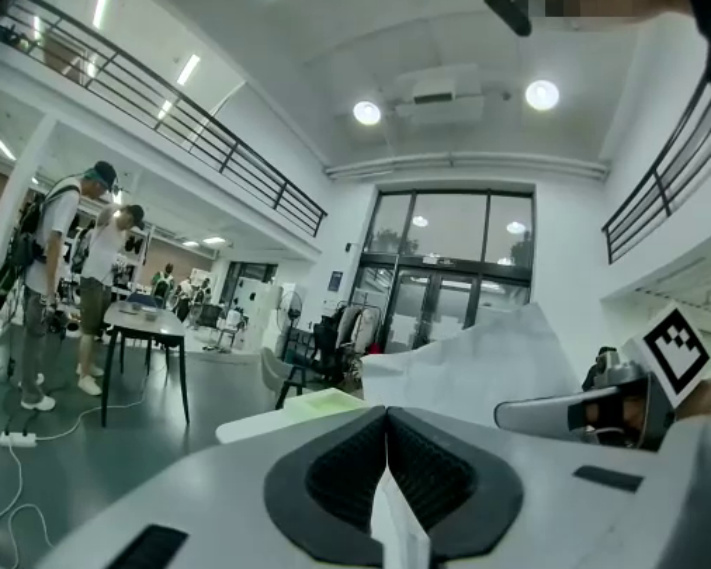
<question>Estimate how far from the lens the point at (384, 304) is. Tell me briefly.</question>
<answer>About 4.20 meters.</answer>
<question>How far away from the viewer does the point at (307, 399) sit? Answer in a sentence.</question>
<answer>That's 0.77 meters.</answer>
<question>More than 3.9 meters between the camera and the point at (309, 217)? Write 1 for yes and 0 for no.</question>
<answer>1</answer>
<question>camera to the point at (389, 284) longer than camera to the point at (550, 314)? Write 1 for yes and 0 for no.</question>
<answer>1</answer>
